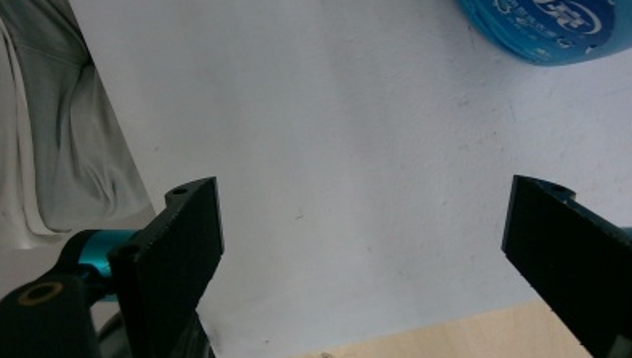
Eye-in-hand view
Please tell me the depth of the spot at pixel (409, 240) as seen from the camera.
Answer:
235 millimeters
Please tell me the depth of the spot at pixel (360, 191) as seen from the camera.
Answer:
234 millimeters
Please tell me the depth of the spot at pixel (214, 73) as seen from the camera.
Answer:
231 millimeters
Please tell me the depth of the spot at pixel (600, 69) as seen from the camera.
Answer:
204 millimeters
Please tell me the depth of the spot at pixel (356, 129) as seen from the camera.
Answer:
227 millimeters
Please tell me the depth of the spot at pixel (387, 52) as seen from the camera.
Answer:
216 millimeters
